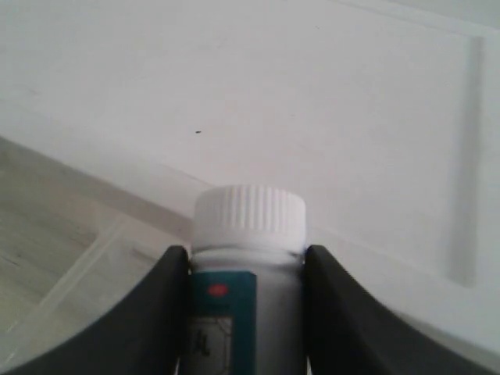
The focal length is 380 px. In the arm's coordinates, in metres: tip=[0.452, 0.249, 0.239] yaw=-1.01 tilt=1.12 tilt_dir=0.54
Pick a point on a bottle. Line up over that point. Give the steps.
Bottle: at (248, 289)
Going straight down, the gripper lands at: (247, 273)
Offset right in the picture: about -0.002 m
Offset up in the picture: about -0.016 m
Picture right, in the arm's axes = (cos(yaw), sin(yaw)) = (cos(-1.01), sin(-1.01)) = (0.532, -0.847)
Picture up, in the arm's axes = (-sin(yaw), cos(yaw)) = (0.847, 0.532)
Move = offset right * picture right + offset up * picture up = -0.002 * (0.532, -0.847) + (-0.016) * (0.847, 0.532) = (-0.015, -0.007) m
Goal = tip + move = (0.452, 0.249) + (-0.015, -0.007) = (0.437, 0.242) m
Length of the move = sqrt((-0.015)^2 + (-0.007)^2) = 0.017 m
Lined up already (within 0.02 m)? 0.017 < 0.02, so yes
